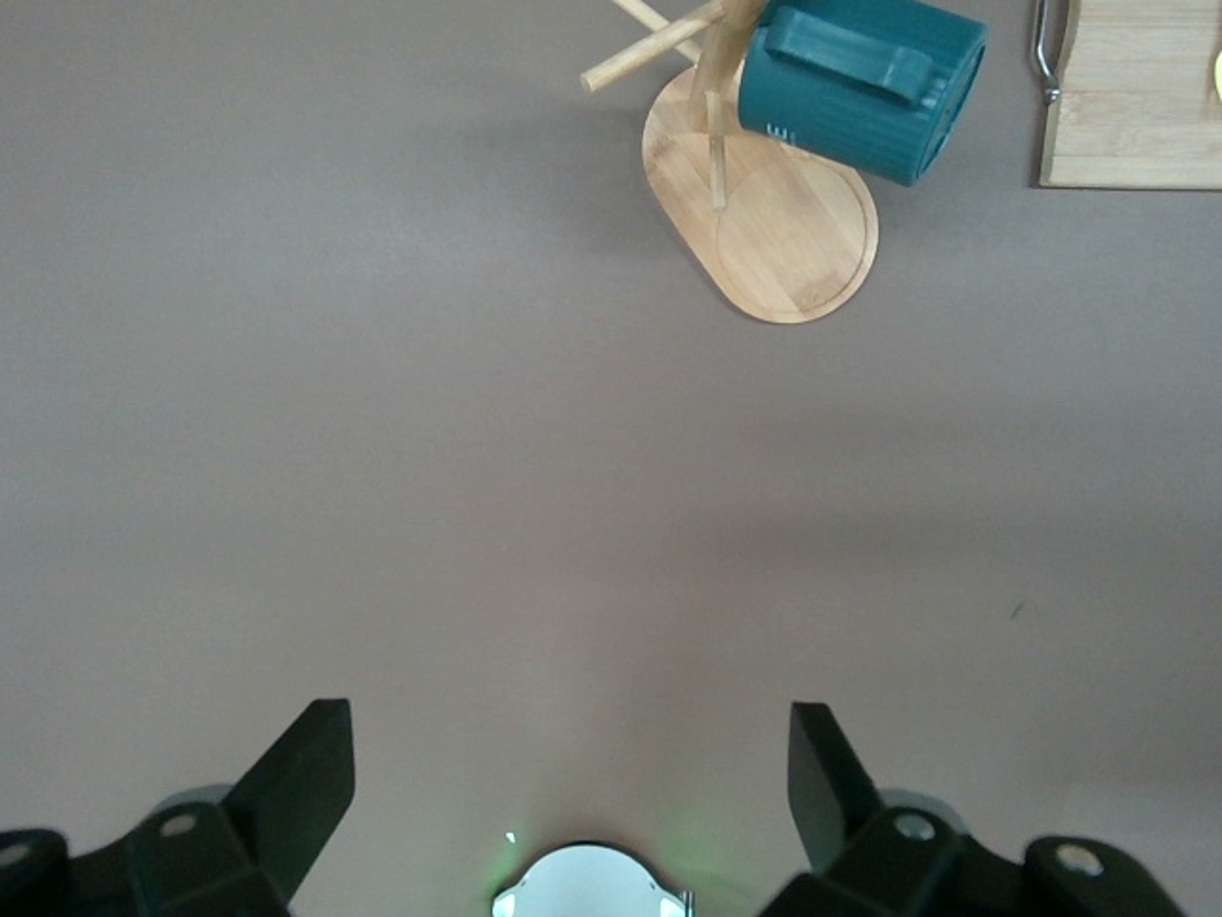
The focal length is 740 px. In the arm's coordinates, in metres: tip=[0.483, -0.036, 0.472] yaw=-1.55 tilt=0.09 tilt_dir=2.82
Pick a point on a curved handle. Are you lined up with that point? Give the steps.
Curved handle: at (808, 39)
Where the gripper would land: (621, 445)
Gap right in the image ~ 0.095 m
Gap up in the image ~ 0.220 m
Image right, in the arm's axes = (cos(yaw), sin(yaw)) = (cos(-1.55), sin(-1.55)) = (0.021, -1.000)
Image up, in the arm's axes = (-sin(yaw), cos(yaw)) = (1.000, 0.021)
Move = gap right * image right + gap up * image up = 0.095 * (0.021, -1.000) + 0.220 * (1.000, 0.021) = (0.222, -0.090) m
New position = tip + move = (0.483, -0.036) + (0.222, -0.090) = (0.705, -0.126) m
Length of the move = sqrt(0.222**2 + (-0.090)**2) = 0.240 m
Lined up (within 0.02 m)? 0.240 >= 0.02, so no
